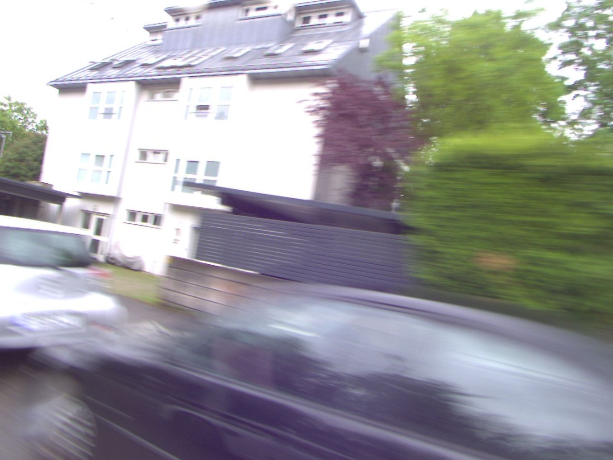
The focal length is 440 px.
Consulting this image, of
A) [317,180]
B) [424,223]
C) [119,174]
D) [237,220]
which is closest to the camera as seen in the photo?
[424,223]

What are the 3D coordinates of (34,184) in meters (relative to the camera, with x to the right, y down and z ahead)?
(-14.05, -2.23, 22.70)

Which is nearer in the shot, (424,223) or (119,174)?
(424,223)

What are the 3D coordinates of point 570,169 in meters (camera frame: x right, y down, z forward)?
(3.14, -0.69, 5.31)

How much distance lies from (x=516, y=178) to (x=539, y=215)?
51 cm

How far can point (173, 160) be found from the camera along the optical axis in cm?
1838

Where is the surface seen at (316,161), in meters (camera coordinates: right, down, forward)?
(0.34, -2.14, 14.52)

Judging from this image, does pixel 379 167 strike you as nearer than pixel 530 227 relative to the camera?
No

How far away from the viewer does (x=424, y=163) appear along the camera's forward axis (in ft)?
20.6

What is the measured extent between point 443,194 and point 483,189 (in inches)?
20.1

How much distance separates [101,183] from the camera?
20.0 metres

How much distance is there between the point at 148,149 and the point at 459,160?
16993 mm

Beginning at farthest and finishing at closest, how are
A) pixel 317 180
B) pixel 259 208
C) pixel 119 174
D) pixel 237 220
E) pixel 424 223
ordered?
pixel 119 174, pixel 317 180, pixel 259 208, pixel 237 220, pixel 424 223

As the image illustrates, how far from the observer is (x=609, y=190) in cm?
511

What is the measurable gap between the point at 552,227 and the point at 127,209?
18468 millimetres

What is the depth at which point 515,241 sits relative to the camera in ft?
18.3

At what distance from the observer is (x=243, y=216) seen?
8631 mm

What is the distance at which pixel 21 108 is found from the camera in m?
59.5

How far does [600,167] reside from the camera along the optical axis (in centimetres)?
523

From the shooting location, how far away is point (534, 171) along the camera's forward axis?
18.0ft

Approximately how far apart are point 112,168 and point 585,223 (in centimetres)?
1920

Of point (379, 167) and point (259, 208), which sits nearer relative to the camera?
point (259, 208)

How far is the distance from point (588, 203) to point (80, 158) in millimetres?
21695
